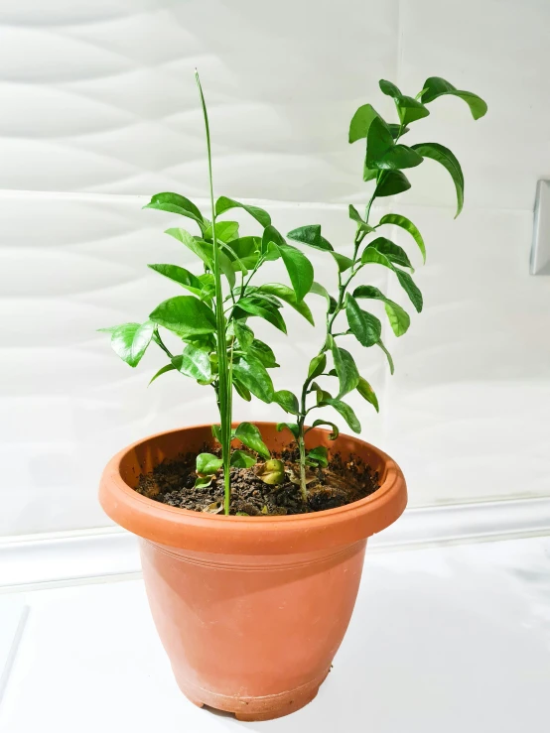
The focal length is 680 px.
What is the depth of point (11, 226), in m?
0.598
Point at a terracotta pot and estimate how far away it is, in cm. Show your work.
Position in the image: (251, 577)
Opposite edges: (150, 437), (323, 678)
Apparent size = √((323 - 150)² + (678 - 437)²) = 297 px
Actual size ≈ 19.5 cm
Depth = focal length · actual size / apparent size = 680 · 19.5 / 297 = 44.6 cm
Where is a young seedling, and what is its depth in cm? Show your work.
Position in the image: (222, 320)
Opposite edges: (196, 73), (228, 511)
Apparent size = √((228 - 196)² + (511 - 73)²) = 439 px
Actual size ≈ 29.3 cm
Depth = focal length · actual size / apparent size = 680 · 29.3 / 439 = 45.4 cm
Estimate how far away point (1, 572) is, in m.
0.623
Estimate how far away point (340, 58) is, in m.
0.641
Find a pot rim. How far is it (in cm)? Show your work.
Position in the image: (251, 528)
Opposite edges: (105, 510), (403, 510)
Apparent size = 403 - 105 = 298 px
Actual size ≈ 18.6 cm
Depth = focal length · actual size / apparent size = 680 · 18.6 / 298 = 42.4 cm
